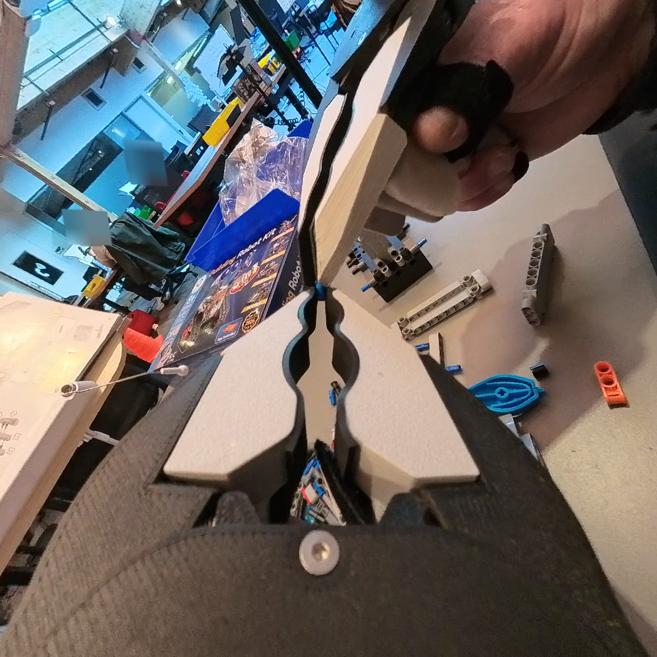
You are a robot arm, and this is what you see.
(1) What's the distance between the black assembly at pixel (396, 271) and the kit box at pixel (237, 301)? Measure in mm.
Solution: 232 mm
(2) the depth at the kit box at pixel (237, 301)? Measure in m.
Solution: 0.44 m
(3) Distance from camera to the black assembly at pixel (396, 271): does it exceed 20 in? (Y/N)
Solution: N
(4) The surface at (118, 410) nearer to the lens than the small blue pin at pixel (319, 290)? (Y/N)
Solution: N
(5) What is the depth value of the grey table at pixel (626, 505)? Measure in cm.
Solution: 15 cm
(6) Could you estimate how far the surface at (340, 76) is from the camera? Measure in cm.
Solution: 16 cm
